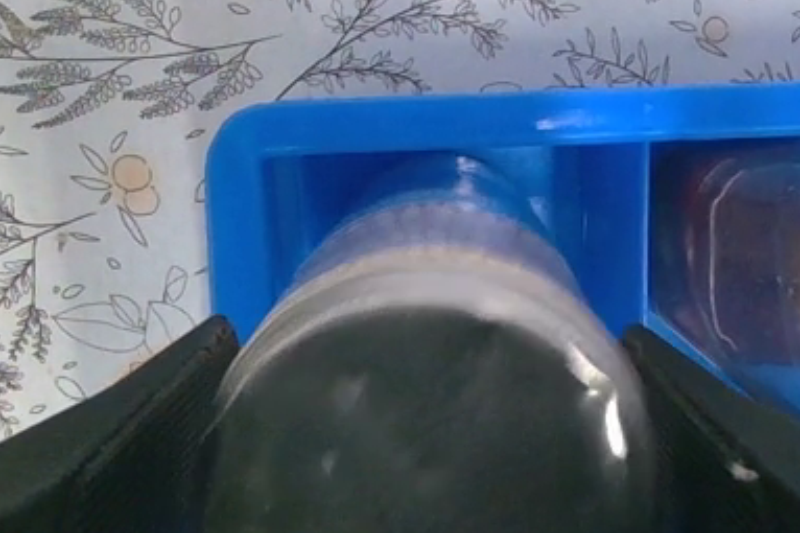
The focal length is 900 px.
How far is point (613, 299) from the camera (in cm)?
22.6
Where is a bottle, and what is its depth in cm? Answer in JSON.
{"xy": [435, 504], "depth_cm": 9.7}
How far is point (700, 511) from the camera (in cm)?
10.2
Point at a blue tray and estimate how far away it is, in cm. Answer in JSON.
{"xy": [299, 151], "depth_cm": 16.9}
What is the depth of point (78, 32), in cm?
24.2
